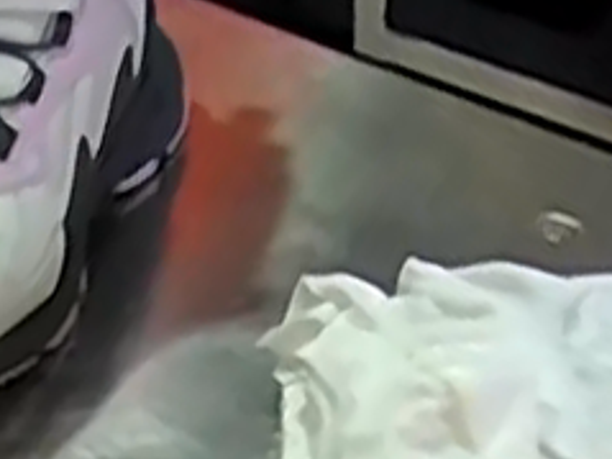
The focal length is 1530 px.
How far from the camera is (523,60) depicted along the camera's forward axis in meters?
1.974

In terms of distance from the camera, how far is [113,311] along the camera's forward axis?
0.579 m

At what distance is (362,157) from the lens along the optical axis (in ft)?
2.164

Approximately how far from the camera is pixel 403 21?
209.9cm

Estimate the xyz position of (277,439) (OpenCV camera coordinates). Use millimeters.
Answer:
(-9, 69, 500)

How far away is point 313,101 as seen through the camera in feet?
2.216

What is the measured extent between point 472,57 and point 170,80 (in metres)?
1.440

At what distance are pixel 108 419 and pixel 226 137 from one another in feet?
0.616

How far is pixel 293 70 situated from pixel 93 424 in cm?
23.5

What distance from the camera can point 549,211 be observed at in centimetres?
60.9

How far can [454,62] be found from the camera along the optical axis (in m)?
2.076

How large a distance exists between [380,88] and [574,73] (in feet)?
4.215

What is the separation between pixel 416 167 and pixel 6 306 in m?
0.212

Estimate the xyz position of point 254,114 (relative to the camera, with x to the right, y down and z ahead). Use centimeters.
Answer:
(-2.3, -5.1, 68.2)

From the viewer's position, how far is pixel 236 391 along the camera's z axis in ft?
1.741

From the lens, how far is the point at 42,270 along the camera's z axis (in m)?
0.521

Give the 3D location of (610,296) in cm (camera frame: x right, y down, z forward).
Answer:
(10.3, 2.3, 52.5)

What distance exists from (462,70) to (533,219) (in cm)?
148.3
